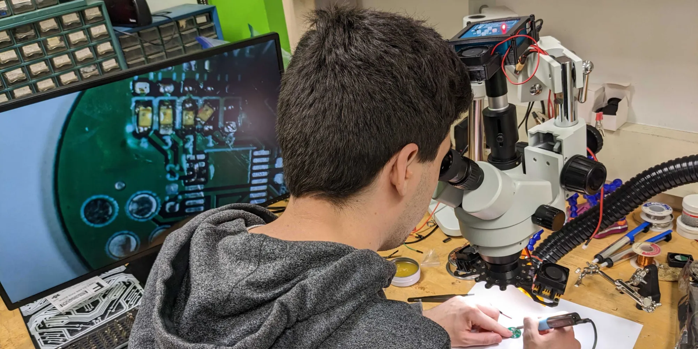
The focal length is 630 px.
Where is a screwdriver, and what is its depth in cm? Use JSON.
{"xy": [620, 243], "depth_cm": 114.4}
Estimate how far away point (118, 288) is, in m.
1.161
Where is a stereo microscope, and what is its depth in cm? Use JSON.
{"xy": [513, 163], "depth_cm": 94.5}
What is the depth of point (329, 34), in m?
0.798
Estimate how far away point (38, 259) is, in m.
1.032
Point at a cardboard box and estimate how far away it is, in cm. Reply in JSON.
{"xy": [601, 100], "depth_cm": 130.7}
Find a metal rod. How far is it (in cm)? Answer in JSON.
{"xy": [565, 95], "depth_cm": 88.4}
